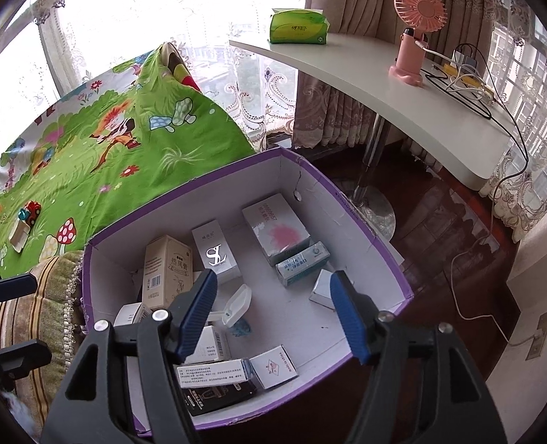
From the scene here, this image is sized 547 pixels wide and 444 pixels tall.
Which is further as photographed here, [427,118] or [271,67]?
[271,67]

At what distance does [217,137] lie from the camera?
29.7 cm

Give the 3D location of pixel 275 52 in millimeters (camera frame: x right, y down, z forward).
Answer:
(3, -317, 322)

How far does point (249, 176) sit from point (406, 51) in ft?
1.081

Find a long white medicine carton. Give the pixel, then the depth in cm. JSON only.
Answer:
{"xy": [212, 374], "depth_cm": 17.4}

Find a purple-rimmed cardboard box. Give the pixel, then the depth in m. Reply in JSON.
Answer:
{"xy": [185, 186], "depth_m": 0.249}

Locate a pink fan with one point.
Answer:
(415, 37)

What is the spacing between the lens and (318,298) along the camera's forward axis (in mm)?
260

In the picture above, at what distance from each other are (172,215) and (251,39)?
50.0cm

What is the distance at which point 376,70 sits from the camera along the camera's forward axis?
270 mm

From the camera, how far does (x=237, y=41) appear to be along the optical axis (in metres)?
0.424

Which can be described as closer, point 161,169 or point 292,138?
point 161,169

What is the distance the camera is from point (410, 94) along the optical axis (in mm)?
221

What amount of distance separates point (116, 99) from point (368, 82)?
620 mm

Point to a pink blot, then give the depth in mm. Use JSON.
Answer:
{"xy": [289, 235], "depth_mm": 297}

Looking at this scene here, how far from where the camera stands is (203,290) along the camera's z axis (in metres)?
0.098

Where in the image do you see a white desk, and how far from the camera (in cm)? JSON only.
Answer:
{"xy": [395, 96], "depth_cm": 20.9}

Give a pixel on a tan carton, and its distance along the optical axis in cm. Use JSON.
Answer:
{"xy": [166, 268], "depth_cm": 24.2}

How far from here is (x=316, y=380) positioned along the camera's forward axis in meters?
0.137

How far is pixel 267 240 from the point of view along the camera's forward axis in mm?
294

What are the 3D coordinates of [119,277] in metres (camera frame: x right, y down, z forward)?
(-0.226, 0.084, 0.257)

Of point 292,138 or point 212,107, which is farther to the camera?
point 292,138

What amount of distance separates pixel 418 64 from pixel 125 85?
716 millimetres
